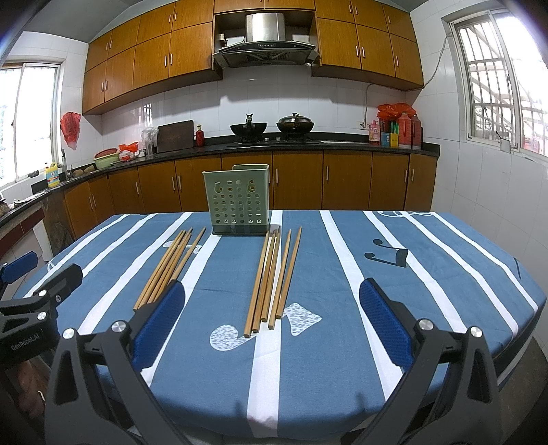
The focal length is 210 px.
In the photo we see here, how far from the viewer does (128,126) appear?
1827mm

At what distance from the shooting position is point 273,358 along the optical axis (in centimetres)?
19.0

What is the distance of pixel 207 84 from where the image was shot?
172.9 cm

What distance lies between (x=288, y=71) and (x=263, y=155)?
1062mm

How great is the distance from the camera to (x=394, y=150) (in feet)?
4.84

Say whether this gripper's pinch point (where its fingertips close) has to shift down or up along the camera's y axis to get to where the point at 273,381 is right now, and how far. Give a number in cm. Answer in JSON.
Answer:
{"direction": "down", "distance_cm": 11.9}

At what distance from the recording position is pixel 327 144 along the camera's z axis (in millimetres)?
1501

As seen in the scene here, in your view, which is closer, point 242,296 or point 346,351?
point 346,351

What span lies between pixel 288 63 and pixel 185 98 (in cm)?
109.9

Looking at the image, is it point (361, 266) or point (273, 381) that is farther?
point (361, 266)

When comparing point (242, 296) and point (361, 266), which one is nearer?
point (242, 296)

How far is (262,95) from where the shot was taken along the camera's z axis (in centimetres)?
180.0

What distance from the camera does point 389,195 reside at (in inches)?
63.95

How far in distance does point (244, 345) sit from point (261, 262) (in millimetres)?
165

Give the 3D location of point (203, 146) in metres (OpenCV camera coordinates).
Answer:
(-0.673, -0.746, 1.882)

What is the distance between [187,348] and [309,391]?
141mm

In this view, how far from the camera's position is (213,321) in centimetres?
23.8

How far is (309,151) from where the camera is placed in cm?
148.6

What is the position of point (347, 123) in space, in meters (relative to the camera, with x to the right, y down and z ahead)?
(0.764, -1.030, 1.904)

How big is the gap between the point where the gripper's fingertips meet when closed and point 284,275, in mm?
205

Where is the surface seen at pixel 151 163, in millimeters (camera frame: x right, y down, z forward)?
(-995, -489, 1466)

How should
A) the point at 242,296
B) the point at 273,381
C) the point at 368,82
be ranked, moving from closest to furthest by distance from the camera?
1. the point at 273,381
2. the point at 242,296
3. the point at 368,82

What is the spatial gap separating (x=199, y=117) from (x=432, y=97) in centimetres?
236.9

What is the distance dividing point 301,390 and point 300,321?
95mm

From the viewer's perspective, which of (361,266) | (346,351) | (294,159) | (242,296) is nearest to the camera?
(346,351)

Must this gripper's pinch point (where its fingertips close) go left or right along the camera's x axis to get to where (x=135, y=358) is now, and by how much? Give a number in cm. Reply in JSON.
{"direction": "left", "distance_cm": 5.1}

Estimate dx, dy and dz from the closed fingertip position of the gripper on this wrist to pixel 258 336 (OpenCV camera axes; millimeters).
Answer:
(-18, 95, 90)
